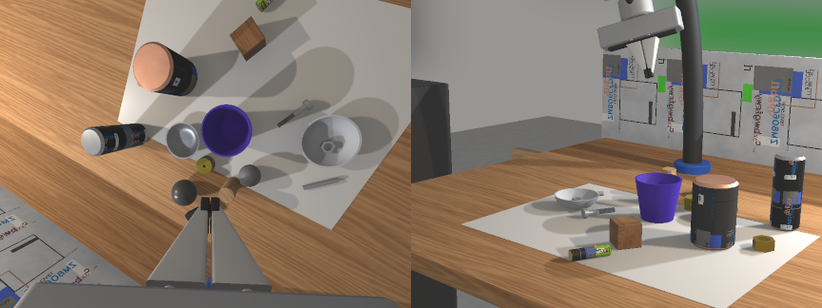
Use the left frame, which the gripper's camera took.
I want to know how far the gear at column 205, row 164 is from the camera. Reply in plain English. Looking through the camera, the gear at column 205, row 164 is about 40.6 centimetres away.
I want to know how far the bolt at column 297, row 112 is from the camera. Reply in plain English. Looking through the camera, the bolt at column 297, row 112 is about 34.2 centimetres away.
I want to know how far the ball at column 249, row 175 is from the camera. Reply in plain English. Looking through the camera, the ball at column 249, row 175 is about 36.2 centimetres away.
